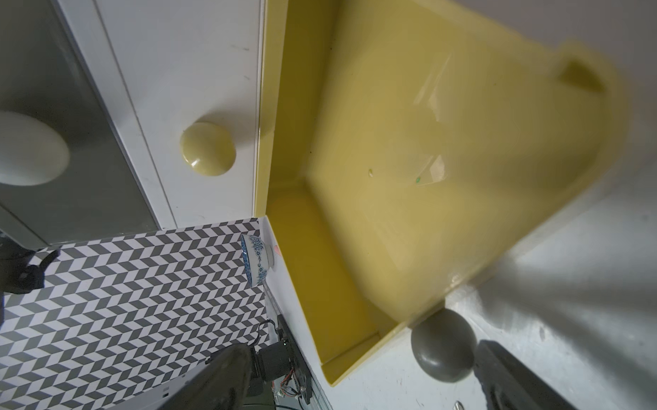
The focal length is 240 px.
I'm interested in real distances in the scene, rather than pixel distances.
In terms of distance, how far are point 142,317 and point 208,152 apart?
702mm

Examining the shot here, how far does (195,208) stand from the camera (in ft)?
0.620

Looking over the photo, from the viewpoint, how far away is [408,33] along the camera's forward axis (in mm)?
106

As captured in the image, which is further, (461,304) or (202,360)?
(202,360)

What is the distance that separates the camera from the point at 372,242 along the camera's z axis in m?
0.162

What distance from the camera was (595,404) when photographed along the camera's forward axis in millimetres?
80

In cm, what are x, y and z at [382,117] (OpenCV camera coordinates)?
(3.0, -4.4, 13.1)

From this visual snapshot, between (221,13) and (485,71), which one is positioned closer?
(485,71)

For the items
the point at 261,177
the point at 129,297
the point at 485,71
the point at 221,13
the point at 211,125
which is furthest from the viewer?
the point at 129,297

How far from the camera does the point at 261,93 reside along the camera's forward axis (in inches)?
5.60

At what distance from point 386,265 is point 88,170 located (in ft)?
0.586

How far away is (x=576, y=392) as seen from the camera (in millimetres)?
84

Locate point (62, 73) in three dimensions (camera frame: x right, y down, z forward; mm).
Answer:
(-109, -50, 102)

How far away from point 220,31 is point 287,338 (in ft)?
1.526

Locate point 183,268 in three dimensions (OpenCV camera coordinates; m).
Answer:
(-0.381, 0.159, 0.632)

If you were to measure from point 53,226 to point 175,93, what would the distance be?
0.368ft

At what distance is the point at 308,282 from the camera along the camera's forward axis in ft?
0.620

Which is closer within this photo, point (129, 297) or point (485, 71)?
point (485, 71)

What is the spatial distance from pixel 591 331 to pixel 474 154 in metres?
0.070

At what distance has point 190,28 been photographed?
0.109m

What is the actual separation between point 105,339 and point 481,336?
833 millimetres

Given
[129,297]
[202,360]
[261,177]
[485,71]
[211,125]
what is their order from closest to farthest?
[485,71] → [211,125] → [261,177] → [129,297] → [202,360]

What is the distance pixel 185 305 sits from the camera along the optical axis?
26.25 inches
